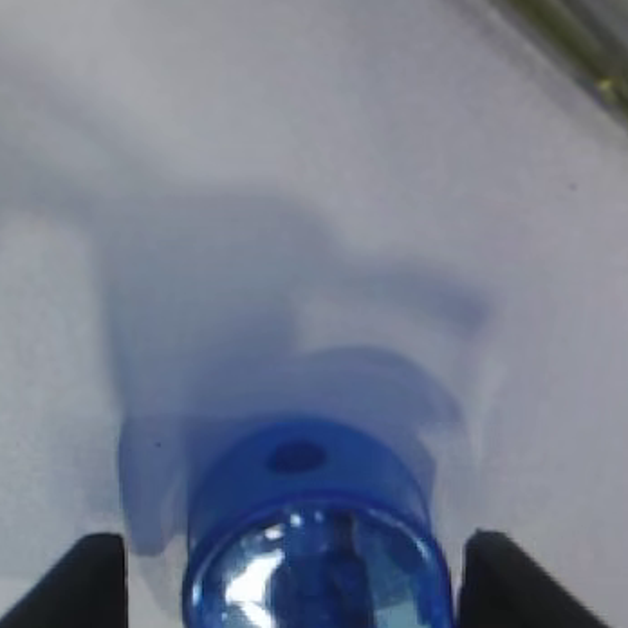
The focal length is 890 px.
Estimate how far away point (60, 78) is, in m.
0.101
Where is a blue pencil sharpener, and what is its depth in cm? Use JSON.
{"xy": [318, 596], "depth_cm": 11.5}
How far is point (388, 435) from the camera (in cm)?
12.3
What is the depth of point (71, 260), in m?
0.110
